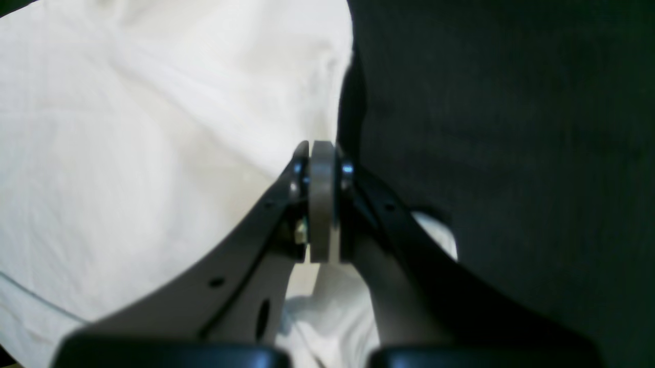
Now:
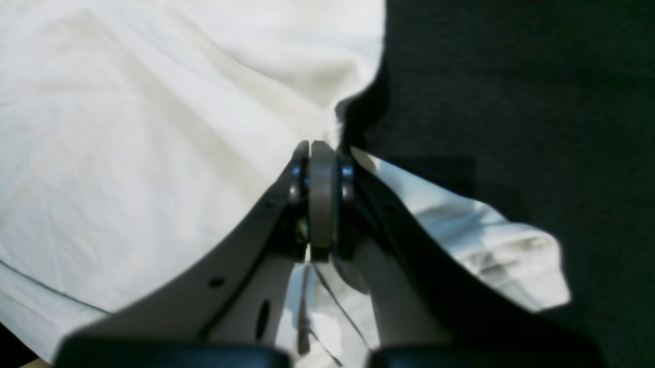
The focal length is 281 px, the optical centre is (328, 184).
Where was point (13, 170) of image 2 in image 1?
[4, 174]
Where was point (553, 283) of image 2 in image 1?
hidden
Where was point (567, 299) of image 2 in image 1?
hidden
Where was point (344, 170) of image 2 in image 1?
on the gripper
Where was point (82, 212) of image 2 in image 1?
[65, 216]
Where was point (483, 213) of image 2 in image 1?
hidden
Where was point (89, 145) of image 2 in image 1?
[82, 155]
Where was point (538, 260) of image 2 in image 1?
hidden
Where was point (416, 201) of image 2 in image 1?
hidden
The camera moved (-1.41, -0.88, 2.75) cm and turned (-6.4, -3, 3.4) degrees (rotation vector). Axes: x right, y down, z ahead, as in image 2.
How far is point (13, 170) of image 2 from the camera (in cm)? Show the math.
Match in image 1: (4, 174)
Lens distortion: too large to triangulate
Estimated depth ≈ 22.2 cm
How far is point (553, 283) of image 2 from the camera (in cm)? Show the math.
Match in image 1: hidden, so can't triangulate
Estimated depth ≈ 12.0 cm
